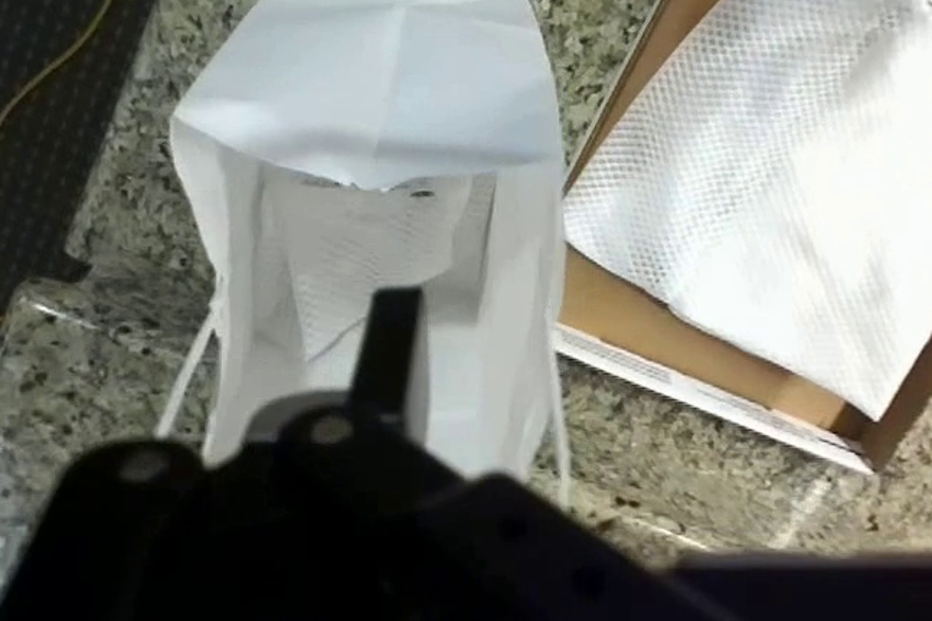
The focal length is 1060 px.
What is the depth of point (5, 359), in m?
0.634
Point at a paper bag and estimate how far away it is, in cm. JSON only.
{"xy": [378, 75], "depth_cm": 42.0}
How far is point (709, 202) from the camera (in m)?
0.709
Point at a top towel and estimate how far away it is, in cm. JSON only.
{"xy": [817, 154], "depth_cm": 69.0}
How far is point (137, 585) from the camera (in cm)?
9.1
